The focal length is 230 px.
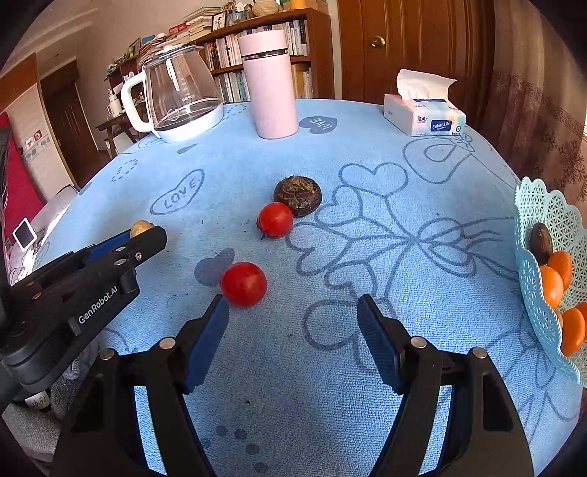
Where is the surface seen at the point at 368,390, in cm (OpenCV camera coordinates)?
(4.3, 8.3, 9.9)

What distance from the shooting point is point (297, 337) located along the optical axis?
0.414ft

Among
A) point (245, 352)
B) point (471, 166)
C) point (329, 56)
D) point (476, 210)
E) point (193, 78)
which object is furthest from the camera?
point (329, 56)

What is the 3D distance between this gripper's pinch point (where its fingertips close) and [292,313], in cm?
1.2

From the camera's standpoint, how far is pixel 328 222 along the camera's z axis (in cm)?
18.4

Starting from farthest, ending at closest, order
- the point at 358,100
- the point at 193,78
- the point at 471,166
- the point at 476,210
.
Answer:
the point at 358,100, the point at 193,78, the point at 471,166, the point at 476,210

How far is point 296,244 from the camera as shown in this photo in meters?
0.173

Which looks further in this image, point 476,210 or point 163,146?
point 163,146

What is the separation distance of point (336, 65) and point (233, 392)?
1.348 meters

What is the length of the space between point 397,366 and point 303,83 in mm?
1202

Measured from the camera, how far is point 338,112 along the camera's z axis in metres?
0.352

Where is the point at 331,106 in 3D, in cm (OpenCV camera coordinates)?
(7.7, -26.0, 37.7)

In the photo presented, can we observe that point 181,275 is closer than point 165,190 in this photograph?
Yes

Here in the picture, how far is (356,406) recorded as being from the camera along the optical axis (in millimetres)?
94

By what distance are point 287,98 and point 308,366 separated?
1.002 ft

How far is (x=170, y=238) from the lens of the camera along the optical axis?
0.192 m

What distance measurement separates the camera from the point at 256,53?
0.205 meters

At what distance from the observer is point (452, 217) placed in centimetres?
17.2

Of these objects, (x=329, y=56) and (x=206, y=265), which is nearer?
(x=206, y=265)

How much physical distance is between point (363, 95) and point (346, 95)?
0.101 metres

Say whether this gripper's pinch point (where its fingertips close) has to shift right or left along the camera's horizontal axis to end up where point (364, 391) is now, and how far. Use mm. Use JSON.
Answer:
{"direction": "right", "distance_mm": 40}

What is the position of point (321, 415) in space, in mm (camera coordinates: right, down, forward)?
(17, 94, 93)

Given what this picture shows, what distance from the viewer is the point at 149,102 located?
31.1 centimetres

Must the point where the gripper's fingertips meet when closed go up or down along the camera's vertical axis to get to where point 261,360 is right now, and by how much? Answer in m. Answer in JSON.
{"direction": "down", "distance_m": 0.034}

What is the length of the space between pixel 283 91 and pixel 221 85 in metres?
1.275

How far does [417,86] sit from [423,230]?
27.4 cm

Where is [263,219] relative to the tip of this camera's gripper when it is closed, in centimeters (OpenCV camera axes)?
(-2.2, -5.2, 4.0)
